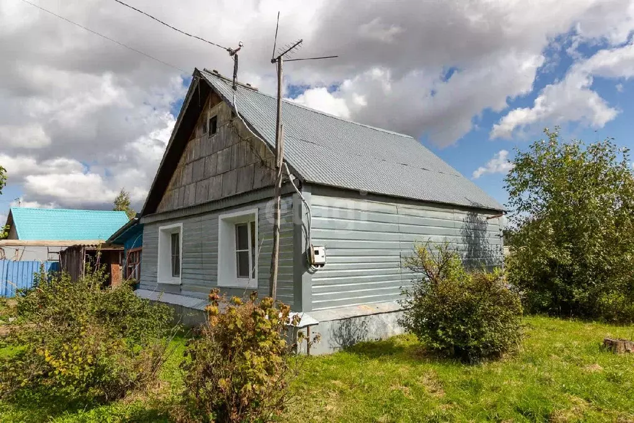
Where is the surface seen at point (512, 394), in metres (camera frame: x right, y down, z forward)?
(2.39, 2.24, 4.89)

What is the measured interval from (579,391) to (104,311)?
6.59 m

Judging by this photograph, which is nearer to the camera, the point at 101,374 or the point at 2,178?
the point at 101,374

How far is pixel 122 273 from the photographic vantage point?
51.9 feet

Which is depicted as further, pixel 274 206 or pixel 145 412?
pixel 274 206

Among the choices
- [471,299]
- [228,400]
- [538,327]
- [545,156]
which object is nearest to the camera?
[228,400]

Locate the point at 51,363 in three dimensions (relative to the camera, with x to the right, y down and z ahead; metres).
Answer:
(-3.11, 1.77, 4.66)

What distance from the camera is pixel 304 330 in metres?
7.27

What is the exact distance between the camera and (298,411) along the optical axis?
470 centimetres

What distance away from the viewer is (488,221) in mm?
12250

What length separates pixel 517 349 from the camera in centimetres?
676

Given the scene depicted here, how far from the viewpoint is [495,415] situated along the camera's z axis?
4527 millimetres

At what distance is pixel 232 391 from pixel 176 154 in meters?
10.0

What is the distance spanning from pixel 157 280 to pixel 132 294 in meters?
6.47

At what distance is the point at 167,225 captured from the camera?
1262cm

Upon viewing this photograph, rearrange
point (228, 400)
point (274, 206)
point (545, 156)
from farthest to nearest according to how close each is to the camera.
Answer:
point (545, 156), point (274, 206), point (228, 400)

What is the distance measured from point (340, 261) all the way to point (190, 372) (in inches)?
182

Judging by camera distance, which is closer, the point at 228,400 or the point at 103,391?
the point at 228,400

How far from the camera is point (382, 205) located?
9133 millimetres

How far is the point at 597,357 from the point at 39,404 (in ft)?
27.1

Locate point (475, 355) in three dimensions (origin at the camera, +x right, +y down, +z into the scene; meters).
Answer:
(2.54, 2.31, 6.39)

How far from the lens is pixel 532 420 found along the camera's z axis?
440 cm

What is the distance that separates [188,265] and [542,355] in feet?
28.6
